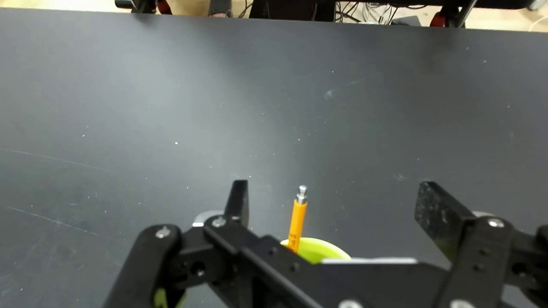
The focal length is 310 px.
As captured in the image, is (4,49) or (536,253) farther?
(4,49)

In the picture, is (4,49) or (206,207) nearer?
(206,207)

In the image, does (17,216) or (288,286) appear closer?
(288,286)

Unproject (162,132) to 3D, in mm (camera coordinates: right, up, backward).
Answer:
(-136, 28, -378)

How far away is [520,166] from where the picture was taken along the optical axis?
0.325 meters

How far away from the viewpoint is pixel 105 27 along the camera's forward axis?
0.465 metres

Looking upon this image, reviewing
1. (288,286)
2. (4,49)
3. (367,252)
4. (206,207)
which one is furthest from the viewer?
(4,49)

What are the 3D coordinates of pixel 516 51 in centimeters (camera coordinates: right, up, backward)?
(29.5, 12.8, -38.7)

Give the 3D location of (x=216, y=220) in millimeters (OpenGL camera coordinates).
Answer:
(-22, -24, -116)

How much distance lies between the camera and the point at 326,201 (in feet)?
1.065

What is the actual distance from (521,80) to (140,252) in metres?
0.443

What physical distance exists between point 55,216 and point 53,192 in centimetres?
3.0

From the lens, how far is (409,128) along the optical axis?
35.3cm

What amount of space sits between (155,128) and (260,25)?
204 millimetres

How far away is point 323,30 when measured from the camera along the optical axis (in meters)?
0.427

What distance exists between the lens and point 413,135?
0.349m

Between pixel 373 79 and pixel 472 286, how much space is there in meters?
0.343

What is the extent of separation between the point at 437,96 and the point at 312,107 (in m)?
0.146

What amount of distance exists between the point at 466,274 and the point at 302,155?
0.890ft

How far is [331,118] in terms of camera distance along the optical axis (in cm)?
36.7

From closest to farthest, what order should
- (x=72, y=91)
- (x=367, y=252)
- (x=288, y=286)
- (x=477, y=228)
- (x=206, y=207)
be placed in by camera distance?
(x=288, y=286) < (x=477, y=228) < (x=367, y=252) < (x=206, y=207) < (x=72, y=91)

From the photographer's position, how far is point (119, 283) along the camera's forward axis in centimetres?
8.5

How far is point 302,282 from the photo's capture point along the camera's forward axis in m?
0.078
